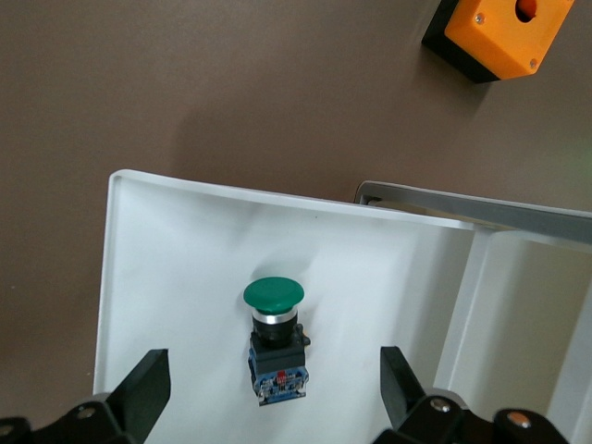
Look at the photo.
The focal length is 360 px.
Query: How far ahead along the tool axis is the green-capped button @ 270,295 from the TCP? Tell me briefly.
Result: About 62 mm, forward only.
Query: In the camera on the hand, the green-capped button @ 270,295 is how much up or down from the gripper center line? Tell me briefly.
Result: About 7 mm up.
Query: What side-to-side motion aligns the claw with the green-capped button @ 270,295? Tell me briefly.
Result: It's 6 mm to the left.
